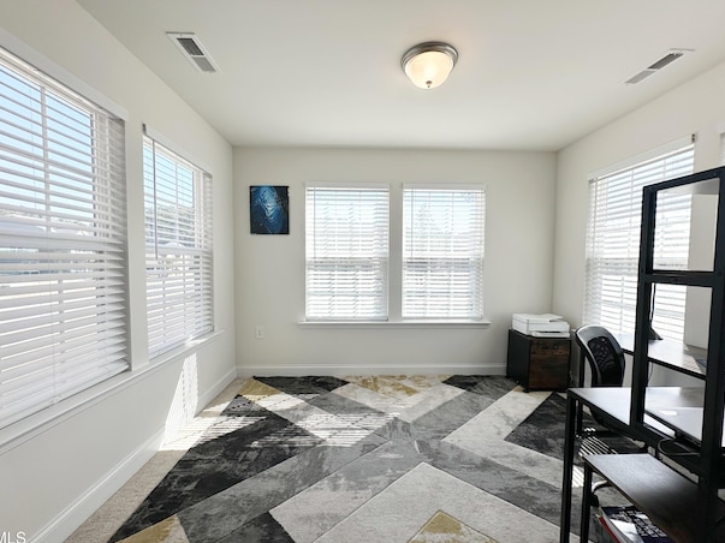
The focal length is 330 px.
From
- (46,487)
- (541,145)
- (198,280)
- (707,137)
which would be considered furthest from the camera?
(541,145)

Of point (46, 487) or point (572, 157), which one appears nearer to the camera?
point (46, 487)

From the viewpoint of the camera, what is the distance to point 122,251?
80.6 inches

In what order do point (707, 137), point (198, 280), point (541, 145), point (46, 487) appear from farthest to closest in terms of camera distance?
point (541, 145) → point (198, 280) → point (707, 137) → point (46, 487)

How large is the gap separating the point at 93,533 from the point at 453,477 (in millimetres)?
1929

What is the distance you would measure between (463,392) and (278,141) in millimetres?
3236

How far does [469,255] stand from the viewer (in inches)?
151

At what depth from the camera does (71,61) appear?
169 cm

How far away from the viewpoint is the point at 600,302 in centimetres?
315

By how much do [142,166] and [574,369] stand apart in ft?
14.0

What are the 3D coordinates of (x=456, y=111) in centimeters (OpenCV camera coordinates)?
(78, -134, 278)

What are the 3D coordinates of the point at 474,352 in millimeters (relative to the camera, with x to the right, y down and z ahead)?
(1316, 956, 3873)

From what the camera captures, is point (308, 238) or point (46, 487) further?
point (308, 238)

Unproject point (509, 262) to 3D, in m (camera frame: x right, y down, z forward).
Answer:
(1.71, -0.10, 3.85)

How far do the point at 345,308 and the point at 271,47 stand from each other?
2.56m

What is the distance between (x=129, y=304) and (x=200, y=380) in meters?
1.17

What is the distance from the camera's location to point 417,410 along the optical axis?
2954 mm

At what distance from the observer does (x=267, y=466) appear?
2.15 meters

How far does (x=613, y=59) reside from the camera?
205 centimetres

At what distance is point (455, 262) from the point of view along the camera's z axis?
3.85m

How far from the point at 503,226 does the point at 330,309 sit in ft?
7.28

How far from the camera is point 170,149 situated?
2.52 m
